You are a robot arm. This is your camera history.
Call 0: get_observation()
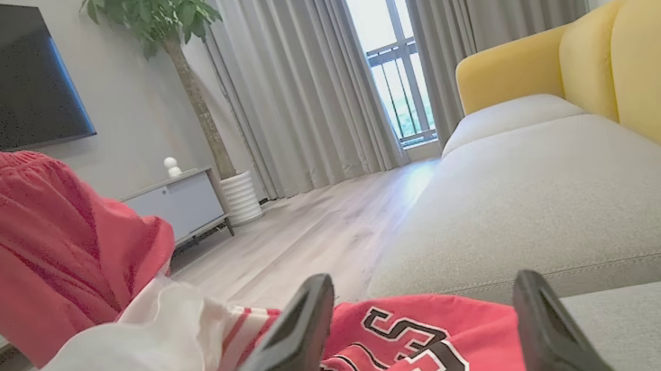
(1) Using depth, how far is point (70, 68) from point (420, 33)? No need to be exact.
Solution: approx. 227 centimetres
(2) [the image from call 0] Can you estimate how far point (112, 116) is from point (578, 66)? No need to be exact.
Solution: approx. 270 centimetres
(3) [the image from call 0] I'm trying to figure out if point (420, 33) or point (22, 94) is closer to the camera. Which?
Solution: point (22, 94)
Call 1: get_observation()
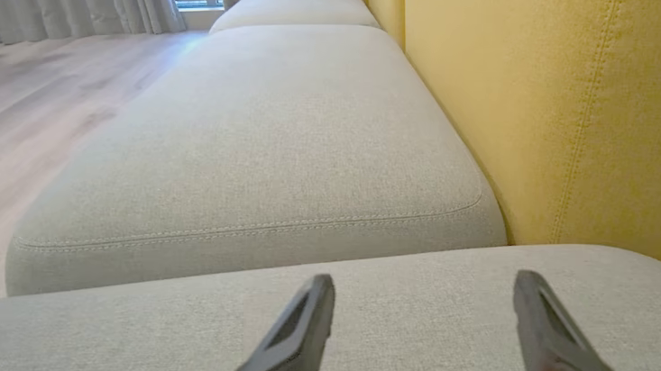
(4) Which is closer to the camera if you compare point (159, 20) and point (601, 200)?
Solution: point (601, 200)
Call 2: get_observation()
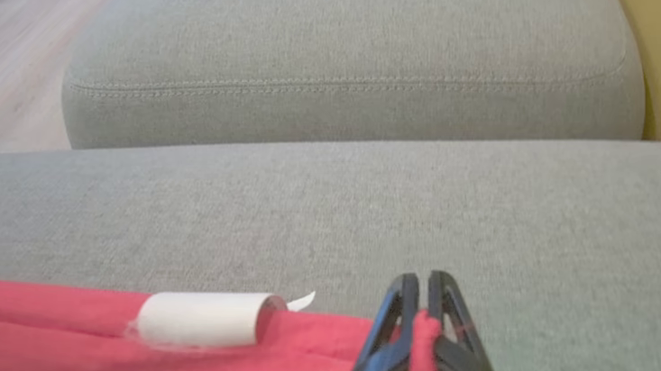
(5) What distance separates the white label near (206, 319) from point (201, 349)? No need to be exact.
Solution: approx. 1 centimetre
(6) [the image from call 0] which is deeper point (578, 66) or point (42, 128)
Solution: point (42, 128)
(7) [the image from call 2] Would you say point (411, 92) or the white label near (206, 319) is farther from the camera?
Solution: point (411, 92)
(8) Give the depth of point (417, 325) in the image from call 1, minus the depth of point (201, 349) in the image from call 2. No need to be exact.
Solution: 14 centimetres
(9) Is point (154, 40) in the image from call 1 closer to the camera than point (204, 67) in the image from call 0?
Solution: yes
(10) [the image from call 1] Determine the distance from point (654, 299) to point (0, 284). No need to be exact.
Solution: approx. 116 centimetres
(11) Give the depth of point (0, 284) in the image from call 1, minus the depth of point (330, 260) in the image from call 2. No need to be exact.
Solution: 80 centimetres
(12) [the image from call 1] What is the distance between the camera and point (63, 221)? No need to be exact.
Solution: approx. 51 centimetres
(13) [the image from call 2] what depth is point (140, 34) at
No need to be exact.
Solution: approx. 45 centimetres
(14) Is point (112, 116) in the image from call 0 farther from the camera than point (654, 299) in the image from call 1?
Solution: yes
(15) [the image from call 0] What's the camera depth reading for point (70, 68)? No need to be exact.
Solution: approx. 295 centimetres
